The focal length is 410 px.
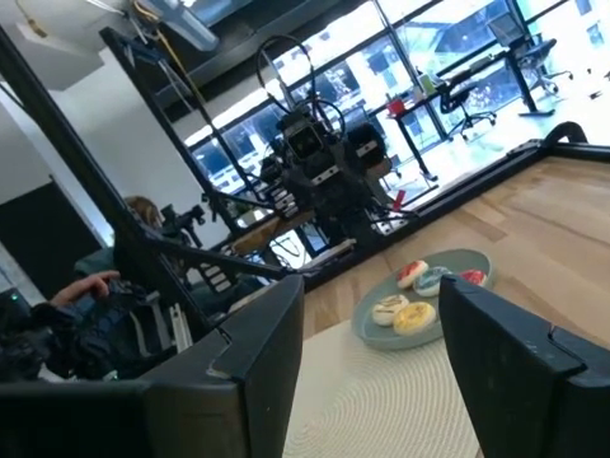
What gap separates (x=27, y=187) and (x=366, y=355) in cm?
327.0

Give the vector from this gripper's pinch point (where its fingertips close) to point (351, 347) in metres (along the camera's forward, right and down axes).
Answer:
(0.401, 0.038, 0.129)

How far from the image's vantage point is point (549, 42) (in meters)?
3.785

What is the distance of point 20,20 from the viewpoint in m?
2.461

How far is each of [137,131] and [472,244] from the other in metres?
3.416

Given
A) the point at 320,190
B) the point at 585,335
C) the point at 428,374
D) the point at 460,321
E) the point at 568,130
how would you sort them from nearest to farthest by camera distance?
1. the point at 460,321
2. the point at 585,335
3. the point at 428,374
4. the point at 320,190
5. the point at 568,130

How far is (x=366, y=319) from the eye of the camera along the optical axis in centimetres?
53.2

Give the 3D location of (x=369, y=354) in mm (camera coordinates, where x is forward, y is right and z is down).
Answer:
(473, 75, 145)

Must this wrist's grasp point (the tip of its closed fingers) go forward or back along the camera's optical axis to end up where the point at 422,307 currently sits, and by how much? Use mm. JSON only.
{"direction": "forward", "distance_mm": 345}

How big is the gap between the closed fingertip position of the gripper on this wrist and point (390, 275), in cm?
50.6

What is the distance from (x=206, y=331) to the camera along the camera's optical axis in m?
0.802

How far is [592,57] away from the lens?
147.94 inches

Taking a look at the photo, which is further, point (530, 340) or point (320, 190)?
point (320, 190)

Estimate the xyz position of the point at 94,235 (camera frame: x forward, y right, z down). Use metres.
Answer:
(3.056, -1.479, 0.050)

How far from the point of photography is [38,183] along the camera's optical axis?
119.61 inches

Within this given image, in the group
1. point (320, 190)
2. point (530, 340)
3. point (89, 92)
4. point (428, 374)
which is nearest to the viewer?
point (530, 340)

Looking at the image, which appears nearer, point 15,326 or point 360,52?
point 15,326

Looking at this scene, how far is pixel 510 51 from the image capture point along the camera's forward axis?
3.862 m

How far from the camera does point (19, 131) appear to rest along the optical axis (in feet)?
9.794

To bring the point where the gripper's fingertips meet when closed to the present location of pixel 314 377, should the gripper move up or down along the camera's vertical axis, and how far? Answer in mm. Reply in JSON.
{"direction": "down", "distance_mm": 160}

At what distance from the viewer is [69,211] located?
301.9 cm

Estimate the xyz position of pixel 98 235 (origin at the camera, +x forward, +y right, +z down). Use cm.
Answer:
(306.6, -145.7, 5.0)

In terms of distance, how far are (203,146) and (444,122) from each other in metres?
2.374

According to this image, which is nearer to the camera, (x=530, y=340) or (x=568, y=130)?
(x=530, y=340)

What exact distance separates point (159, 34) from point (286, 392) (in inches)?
168.56

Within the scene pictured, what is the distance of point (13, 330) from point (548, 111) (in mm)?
4270

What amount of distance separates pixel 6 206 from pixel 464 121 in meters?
3.886
